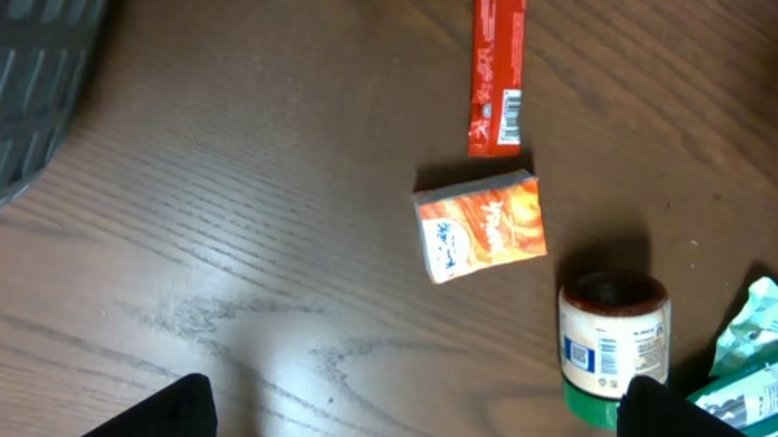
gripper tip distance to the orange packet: 20.6 centimeters
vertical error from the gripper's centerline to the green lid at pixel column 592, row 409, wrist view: Down by 17.4 centimeters
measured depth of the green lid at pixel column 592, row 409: 32.1 centimeters
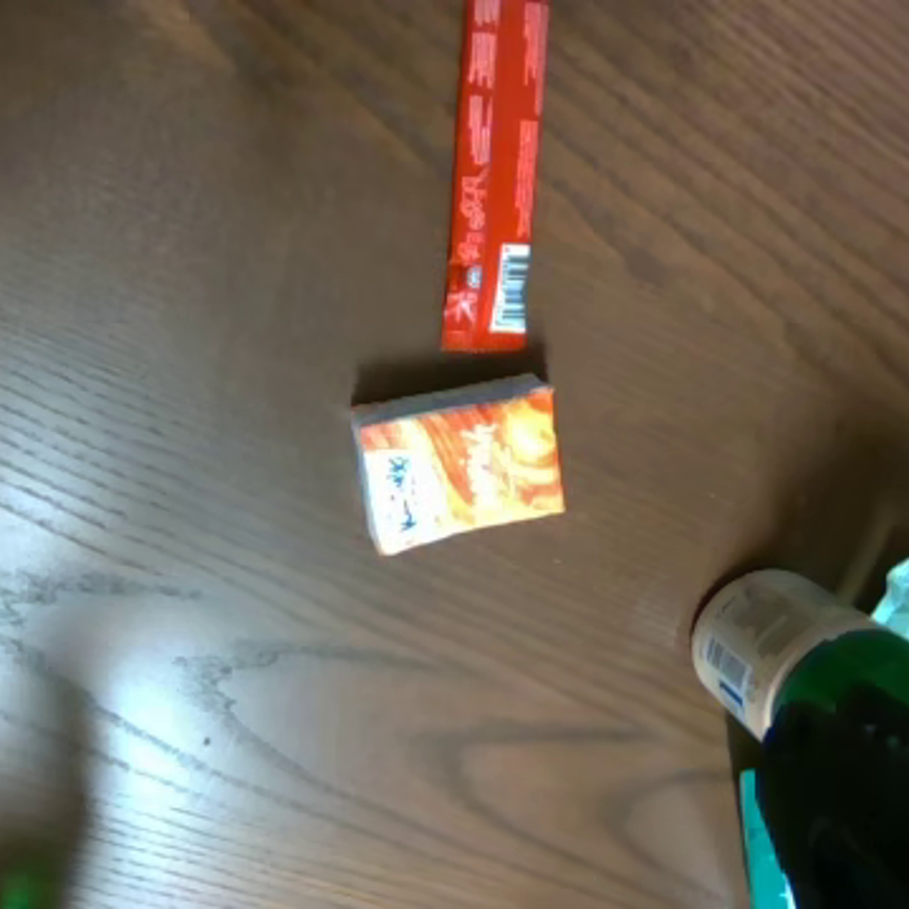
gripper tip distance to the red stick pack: 24.1 centimeters
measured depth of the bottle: 31.7 centimeters
